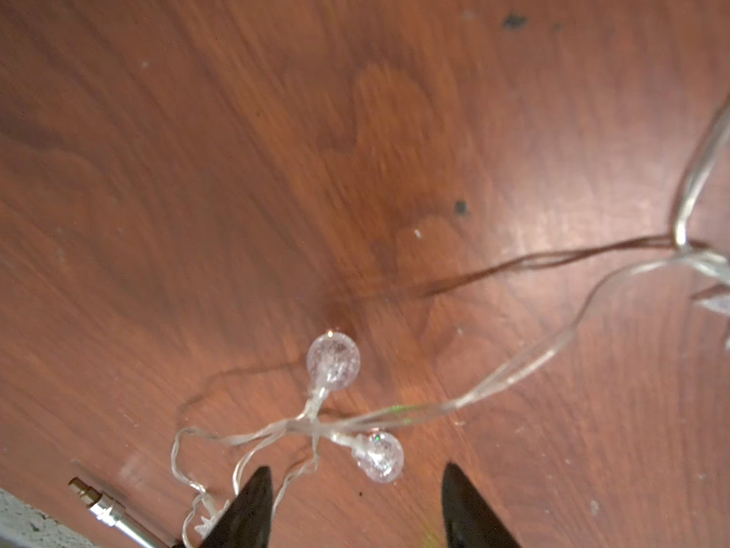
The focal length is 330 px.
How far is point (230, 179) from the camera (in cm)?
8.3
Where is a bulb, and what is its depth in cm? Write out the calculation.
Location: (378, 449)
Opposite edges: (357, 461), (403, 453)
Size in pixels = sqrt((403 - 357)**2 + (461 - 453)**2) = 47 px
Physical size ~ 2.1 cm
Depth = focal length * physical size / size in pixels = 330 * 2.1 / 47 = 14.7 cm
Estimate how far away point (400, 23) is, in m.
0.061
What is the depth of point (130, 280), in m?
0.109
